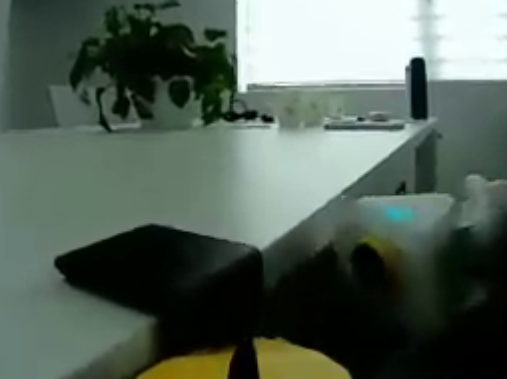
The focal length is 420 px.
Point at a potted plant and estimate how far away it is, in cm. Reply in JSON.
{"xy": [152, 60], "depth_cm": 96.0}
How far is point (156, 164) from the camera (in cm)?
40.4
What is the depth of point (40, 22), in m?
3.64
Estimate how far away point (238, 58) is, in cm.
266.5
